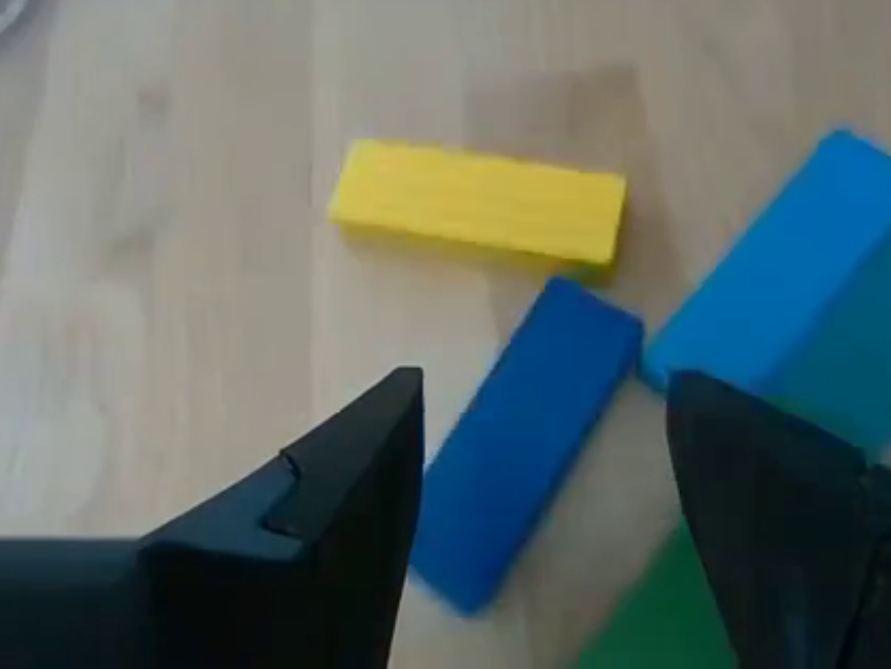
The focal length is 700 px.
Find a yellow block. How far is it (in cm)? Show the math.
Location: (477, 204)
Edge pixels: (337, 185), (619, 231)
Size in pixels = sqrt((619 - 337)**2 + (231 - 185)**2) = 286 px
Actual size ~ 7.2 cm
Depth = focal length * actual size / size in pixels = 700 * 7.2 / 286 = 17.6 cm
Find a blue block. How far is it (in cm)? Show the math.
Location: (520, 432)
Edge pixels: (429, 584), (604, 299)
Size in pixels = sqrt((604 - 429)**2 + (584 - 299)**2) = 334 px
Actual size ~ 7.1 cm
Depth = focal length * actual size / size in pixels = 700 * 7.1 / 334 = 14.9 cm
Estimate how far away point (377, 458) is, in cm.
7.6
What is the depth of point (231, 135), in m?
0.21
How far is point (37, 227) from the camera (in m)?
0.20
